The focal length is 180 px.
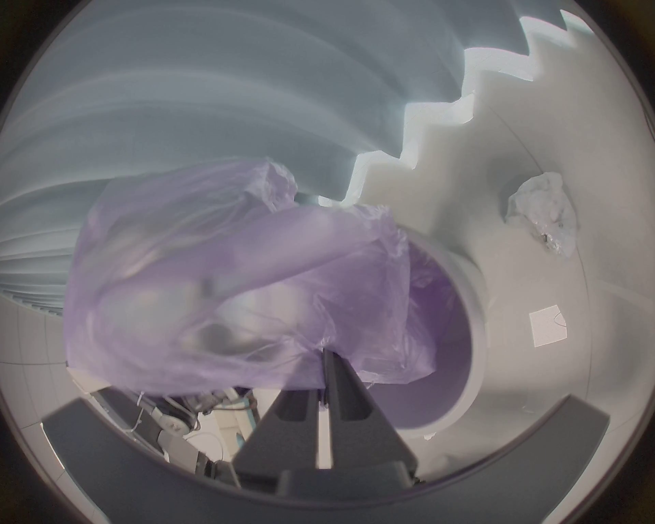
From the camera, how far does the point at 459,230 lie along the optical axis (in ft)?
0.918

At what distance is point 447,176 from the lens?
284 millimetres

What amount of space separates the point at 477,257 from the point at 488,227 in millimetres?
56

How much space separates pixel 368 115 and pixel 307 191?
0.775 ft

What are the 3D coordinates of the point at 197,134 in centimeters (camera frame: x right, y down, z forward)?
(-24.4, -24.0, 23.9)

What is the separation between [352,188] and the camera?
0.502 metres

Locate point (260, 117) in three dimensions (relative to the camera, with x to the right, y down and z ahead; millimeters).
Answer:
(-127, -276, 267)

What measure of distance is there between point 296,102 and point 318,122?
2.82 inches

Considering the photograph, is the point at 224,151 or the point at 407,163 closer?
the point at 224,151

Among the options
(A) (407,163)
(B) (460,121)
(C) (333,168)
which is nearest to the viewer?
(B) (460,121)

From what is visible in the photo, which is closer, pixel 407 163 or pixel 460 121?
pixel 460 121

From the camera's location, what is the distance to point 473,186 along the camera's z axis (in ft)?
0.808

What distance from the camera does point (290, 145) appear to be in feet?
1.139

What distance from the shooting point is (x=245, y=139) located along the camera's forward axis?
29.3cm

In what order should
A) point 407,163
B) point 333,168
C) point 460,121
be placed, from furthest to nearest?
point 333,168
point 407,163
point 460,121

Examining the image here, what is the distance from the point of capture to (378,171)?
0.424 metres

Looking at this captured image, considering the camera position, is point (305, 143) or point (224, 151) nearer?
point (224, 151)

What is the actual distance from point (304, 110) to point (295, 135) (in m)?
0.137

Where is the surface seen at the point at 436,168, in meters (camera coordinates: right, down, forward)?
(0.225, -0.193, 0.300)

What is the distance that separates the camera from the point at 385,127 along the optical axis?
0.288m

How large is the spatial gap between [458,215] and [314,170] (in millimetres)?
339

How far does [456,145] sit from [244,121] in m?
0.419

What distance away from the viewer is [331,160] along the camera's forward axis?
1.378 ft
